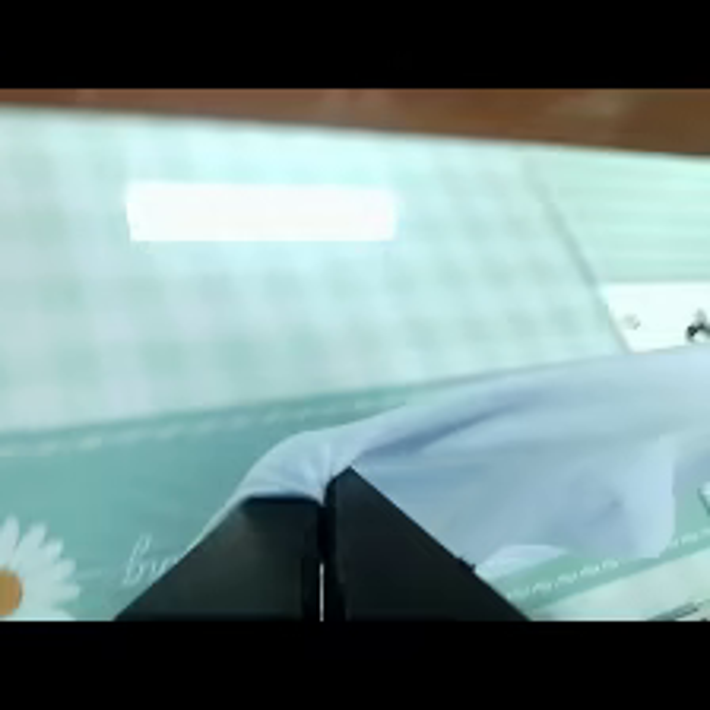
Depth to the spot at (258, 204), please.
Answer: 83.4 cm
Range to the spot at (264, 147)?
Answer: 88.0 cm
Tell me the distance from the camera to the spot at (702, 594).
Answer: 85.2 cm
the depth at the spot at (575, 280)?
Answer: 100.2 cm
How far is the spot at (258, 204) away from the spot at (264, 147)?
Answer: 8.9 cm
